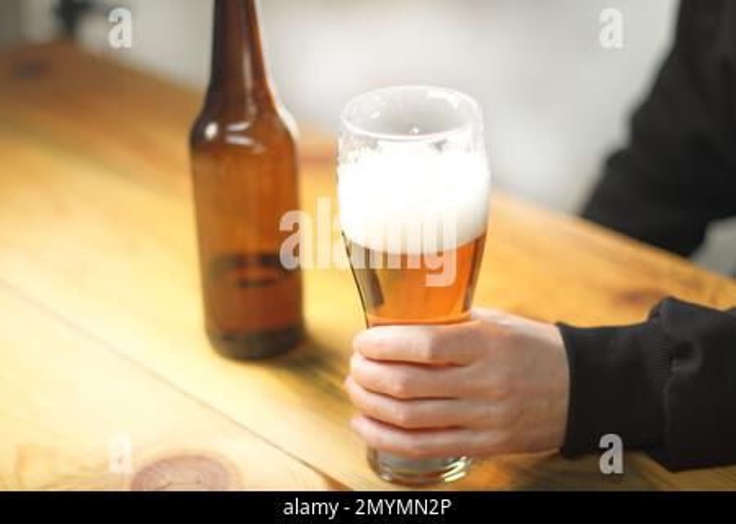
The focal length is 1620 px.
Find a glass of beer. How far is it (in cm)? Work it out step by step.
Pixel: (412, 220)
Endpoints: (409, 85), (419, 482)
Apparent span = √((419 − 409)² + (482 − 85)²) = 397 px
Real span ≈ 19.8 cm
Depth = focal length × real span ÷ apparent span = 1620 × 19.8 ÷ 397 = 80.8 cm
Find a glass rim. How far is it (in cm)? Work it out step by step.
Pixel: (406, 135)
Endpoints: (341, 117), (481, 113)
Apparent span = √((481 − 341)² + (117 − 113)²) = 140 px
Real span ≈ 7.0 cm
Depth = focal length × real span ÷ apparent span = 1620 × 7.0 ÷ 140 = 81.0 cm
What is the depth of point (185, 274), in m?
1.033
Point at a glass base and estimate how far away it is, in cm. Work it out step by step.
Pixel: (417, 469)
Endpoints: (368, 462), (466, 472)
Apparent span = √((466 − 368)² + (472 − 462)²) = 99 px
Real span ≈ 5.1 cm
Depth = focal length × real span ÷ apparent span = 1620 × 5.1 ÷ 99 = 83.5 cm
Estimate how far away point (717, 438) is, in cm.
83.5
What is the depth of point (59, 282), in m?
1.026
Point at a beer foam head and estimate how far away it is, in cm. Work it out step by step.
Pixel: (412, 197)
Endpoints: (337, 197), (488, 195)
Apparent span = √((488 − 337)² + (197 − 195)²) = 151 px
Real span ≈ 7.5 cm
Depth = focal length × real span ÷ apparent span = 1620 × 7.5 ÷ 151 = 80.5 cm
